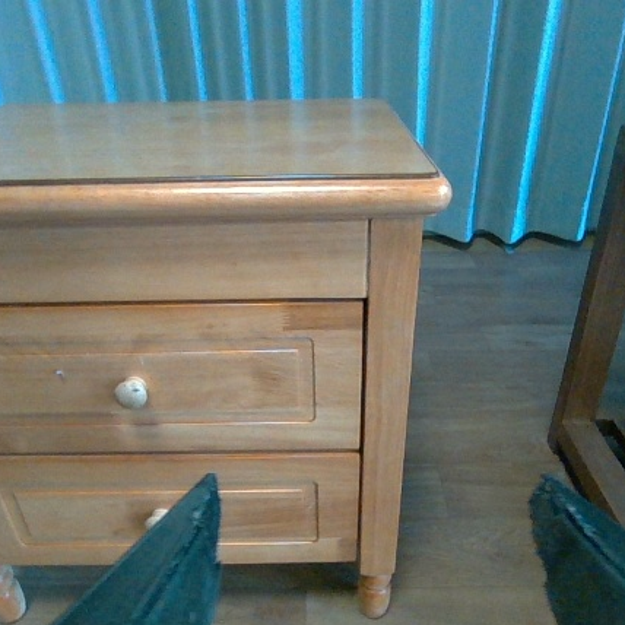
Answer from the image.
How far ahead along the tool axis is the drawer at [235, 376] from the TCP (centimeters)? Format: JSON
=> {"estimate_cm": 32.7}
Please estimate the fingertips' distance from the round pale knob at [132, 393]. Report lengths in centimeters. Format: JSON
=> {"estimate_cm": 39.1}
Estimate the left/right move needed to align the gripper with the drawer at [235, 376]. Report lengths in centimeters. Format: JSON Count left as positive.
=> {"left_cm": 7.7}
